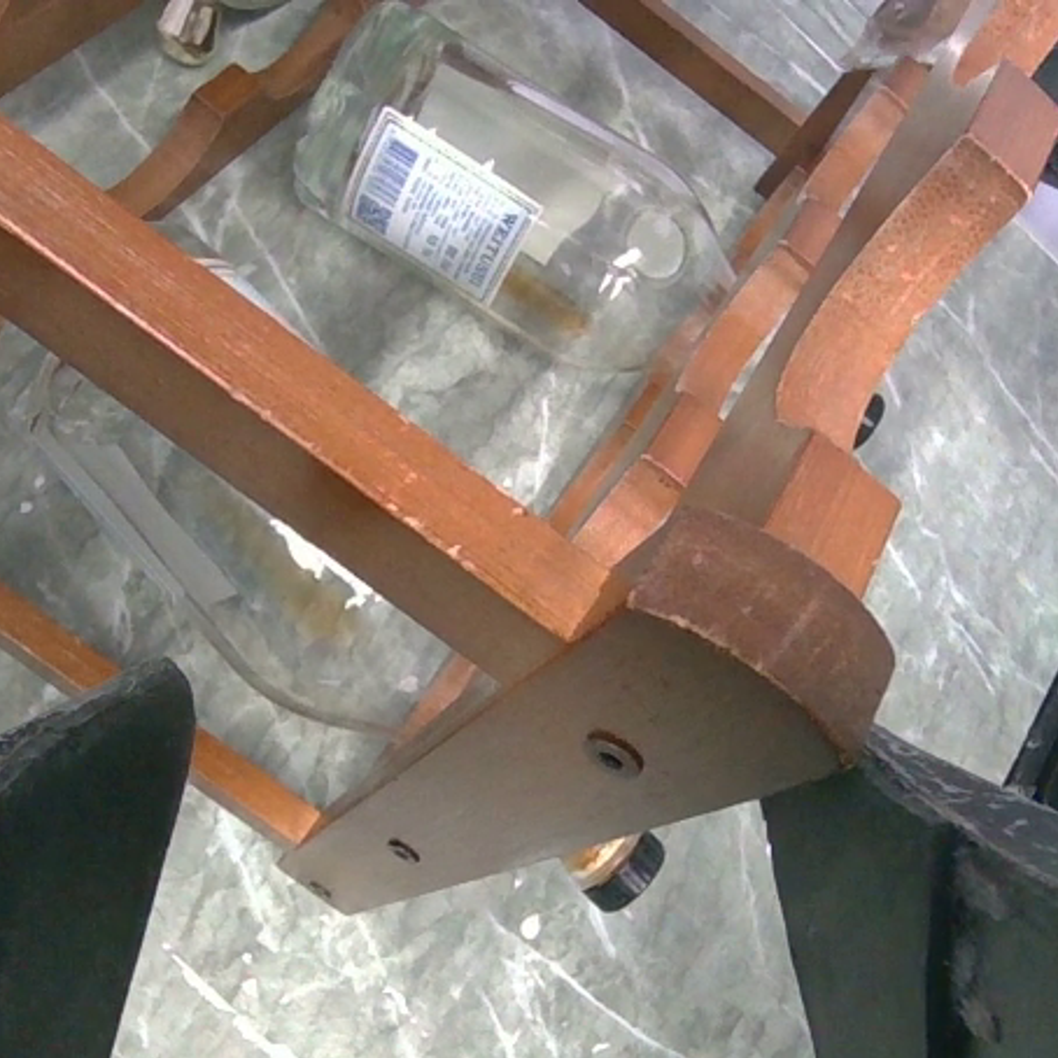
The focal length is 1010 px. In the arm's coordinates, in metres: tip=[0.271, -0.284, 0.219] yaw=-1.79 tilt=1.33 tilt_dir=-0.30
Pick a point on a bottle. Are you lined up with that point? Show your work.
Bottle: at (448, 161)
Spot straight below the gripper: (468, 683)
Offset right in the picture ≈ 0.025 m
Offset up in the picture ≈ 0.243 m
Picture right, in the arm's axes = (cos(yaw), sin(yaw)) = (cos(-1.79), sin(-1.79)) = (-0.217, -0.976)
Picture up, in the arm's axes = (-sin(yaw), cos(yaw)) = (0.976, -0.217)
Move = offset right * picture right + offset up * picture up = 0.025 * (-0.217, -0.976) + 0.243 * (0.976, -0.217) = (0.232, -0.077) m
Target = tip + move = (0.271, -0.284) + (0.232, -0.077) = (0.503, -0.361) m
Distance to move = sqrt(0.232^2 + (-0.077)^2) = 0.244 m
Lined up (within 0.02 m)? 0.244 >= 0.02, so no
